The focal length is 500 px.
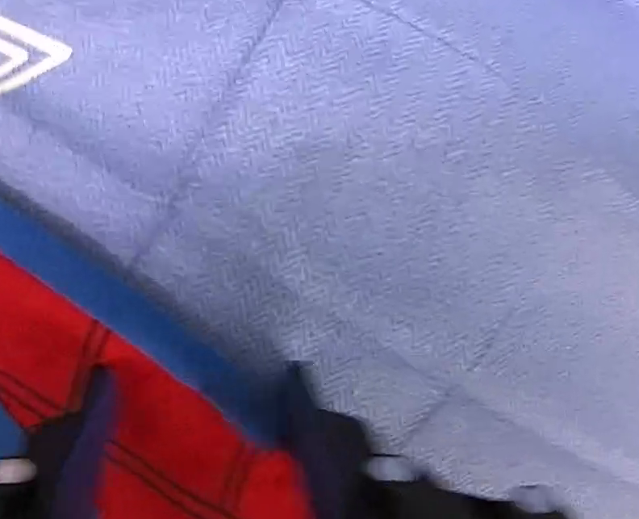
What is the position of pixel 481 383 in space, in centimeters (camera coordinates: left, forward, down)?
(-4.8, 13.7, 3.5)

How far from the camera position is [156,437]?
0.370 ft

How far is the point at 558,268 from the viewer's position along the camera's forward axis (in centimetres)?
14.9

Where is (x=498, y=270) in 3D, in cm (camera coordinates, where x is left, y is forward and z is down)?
(-5.4, 14.4, 0.3)

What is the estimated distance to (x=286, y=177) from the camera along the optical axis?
0.133 m

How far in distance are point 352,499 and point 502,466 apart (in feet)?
0.254

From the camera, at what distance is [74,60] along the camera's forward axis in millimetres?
125

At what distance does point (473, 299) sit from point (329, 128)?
2.48 inches

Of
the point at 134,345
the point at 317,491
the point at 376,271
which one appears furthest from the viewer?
the point at 376,271

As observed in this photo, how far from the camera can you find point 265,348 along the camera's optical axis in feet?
0.406

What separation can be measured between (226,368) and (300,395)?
22 millimetres

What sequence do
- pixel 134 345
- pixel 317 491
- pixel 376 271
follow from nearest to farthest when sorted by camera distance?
1. pixel 317 491
2. pixel 134 345
3. pixel 376 271

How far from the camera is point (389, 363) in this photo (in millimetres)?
131

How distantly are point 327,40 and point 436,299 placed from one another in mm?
81

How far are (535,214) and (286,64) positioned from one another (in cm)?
8.9

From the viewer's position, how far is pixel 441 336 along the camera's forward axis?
0.446ft

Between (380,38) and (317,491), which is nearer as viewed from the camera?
(317,491)

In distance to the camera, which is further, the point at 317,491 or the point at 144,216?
the point at 144,216

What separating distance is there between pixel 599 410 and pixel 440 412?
2.61 inches

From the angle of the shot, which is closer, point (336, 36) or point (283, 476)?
point (283, 476)

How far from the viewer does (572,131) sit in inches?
6.19

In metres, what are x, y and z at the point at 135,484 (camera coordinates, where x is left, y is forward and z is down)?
(0.043, 0.109, 0.056)

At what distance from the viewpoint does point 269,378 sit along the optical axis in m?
0.123
